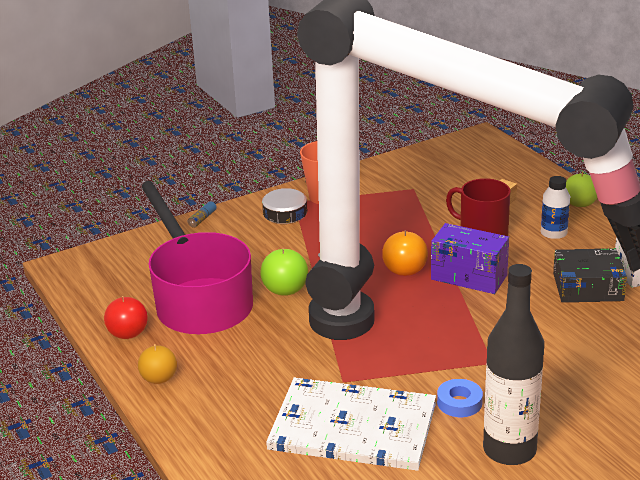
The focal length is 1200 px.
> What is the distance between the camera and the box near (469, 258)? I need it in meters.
2.02 m
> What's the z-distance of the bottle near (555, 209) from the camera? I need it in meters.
2.15 m
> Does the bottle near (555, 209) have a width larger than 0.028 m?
Yes
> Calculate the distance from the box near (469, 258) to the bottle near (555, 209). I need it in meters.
0.23 m
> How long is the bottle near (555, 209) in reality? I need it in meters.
0.12 m
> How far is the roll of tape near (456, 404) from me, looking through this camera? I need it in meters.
1.76 m
